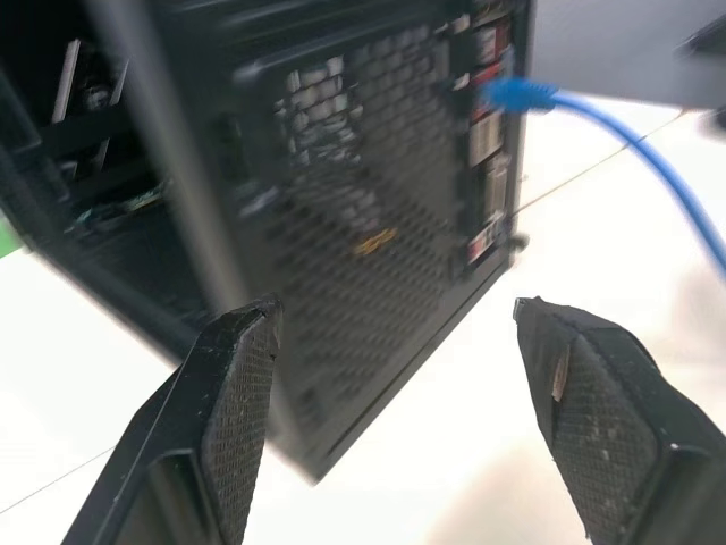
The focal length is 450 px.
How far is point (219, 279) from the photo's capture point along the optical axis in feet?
0.439

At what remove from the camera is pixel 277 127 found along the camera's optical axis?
0.123m

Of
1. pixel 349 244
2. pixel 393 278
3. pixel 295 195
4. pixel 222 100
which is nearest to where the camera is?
pixel 222 100

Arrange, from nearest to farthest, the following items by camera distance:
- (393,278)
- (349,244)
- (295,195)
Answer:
(295,195)
(349,244)
(393,278)

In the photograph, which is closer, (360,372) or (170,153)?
(170,153)

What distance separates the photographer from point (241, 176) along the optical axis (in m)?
0.120

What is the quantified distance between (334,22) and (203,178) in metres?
0.059

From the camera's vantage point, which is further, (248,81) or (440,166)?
(440,166)

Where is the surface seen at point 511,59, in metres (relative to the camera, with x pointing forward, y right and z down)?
(0.212, 0.071, -0.103)

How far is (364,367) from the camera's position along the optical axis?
19.3 cm

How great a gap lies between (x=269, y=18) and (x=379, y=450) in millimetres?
175

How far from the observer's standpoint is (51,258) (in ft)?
1.218

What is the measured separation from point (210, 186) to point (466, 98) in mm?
127

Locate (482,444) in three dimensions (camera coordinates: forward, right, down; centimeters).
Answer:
(20.0, 5.4, 7.6)

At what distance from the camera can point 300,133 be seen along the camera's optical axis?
0.130m

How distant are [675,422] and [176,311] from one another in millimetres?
282

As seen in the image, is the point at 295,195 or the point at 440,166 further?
the point at 440,166

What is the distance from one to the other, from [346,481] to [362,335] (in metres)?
0.067

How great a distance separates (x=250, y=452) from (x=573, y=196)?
1.154 ft

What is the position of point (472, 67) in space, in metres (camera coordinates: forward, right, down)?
(0.190, 0.047, -0.089)

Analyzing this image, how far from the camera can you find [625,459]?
0.202 ft

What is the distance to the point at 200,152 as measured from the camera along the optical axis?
111mm

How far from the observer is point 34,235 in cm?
39.0
